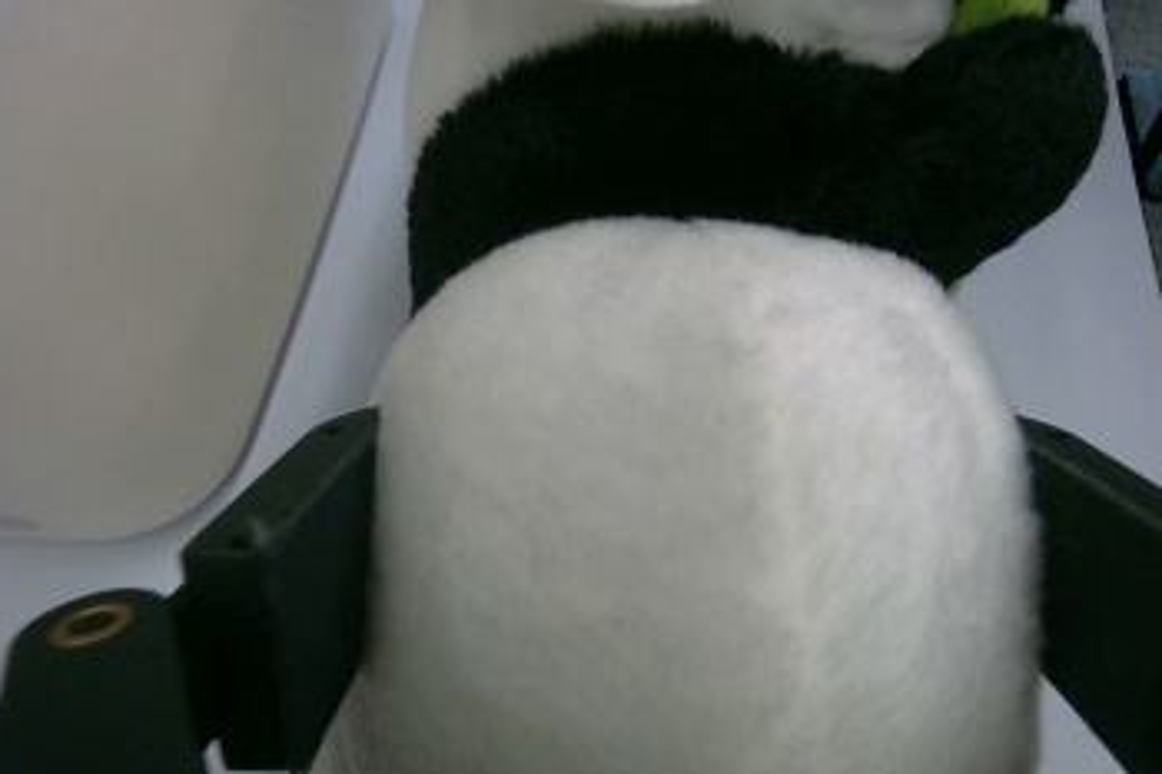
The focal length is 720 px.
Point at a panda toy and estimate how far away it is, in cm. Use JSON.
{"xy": [702, 606], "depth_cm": 6.5}
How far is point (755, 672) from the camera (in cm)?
6.3
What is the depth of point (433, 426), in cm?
8.0
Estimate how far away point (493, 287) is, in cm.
8.3
